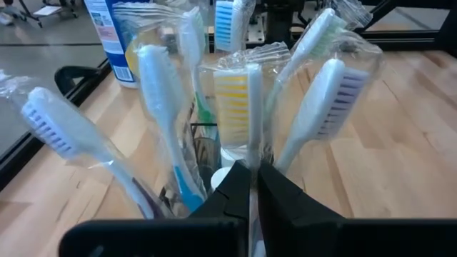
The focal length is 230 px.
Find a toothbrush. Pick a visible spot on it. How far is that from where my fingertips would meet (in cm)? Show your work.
Where the fingertips would meet: pixel (252, 171), depth ≈ 11.0 cm
Toothbrush: pixel (329, 100), depth ≈ 9.0 cm
Forward = object depth - fingertip depth = 9.0 - 11.0 = -2.0 cm
Right of the fingertips ≈ 2.9 cm
Down from the fingertips ≈ -3.1 cm
Distance = √(forward² + right² + down²) = √((-2.0)² + 2.9² + (-3.1)²) = 4.7 cm
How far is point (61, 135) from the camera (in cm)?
9.3
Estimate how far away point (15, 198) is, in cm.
28.9
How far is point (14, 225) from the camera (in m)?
0.260
